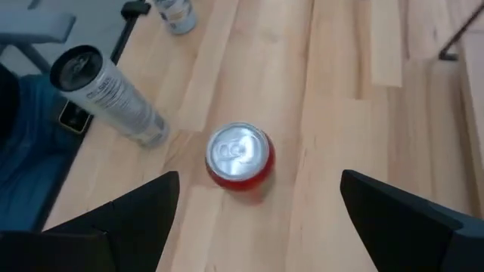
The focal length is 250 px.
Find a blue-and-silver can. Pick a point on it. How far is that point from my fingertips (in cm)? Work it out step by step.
Where the fingertips would meet: pixel (264, 179), depth ~ 10.9 cm
Blue-and-silver can: pixel (182, 22), depth ~ 42.9 cm
Ahead = object depth - fingertip depth = 42.9 - 10.9 = 32.0 cm
Right of the fingertips ~ -11.2 cm
Down from the fingertips ~ -22.2 cm
Distance = sqrt(ahead**2 + right**2 + down**2) = sqrt(32.0**2 + (-11.2)**2 + (-22.2)**2) = 40.5 cm
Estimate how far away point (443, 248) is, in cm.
6.0
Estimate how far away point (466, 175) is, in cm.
28.9
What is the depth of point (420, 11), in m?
0.389
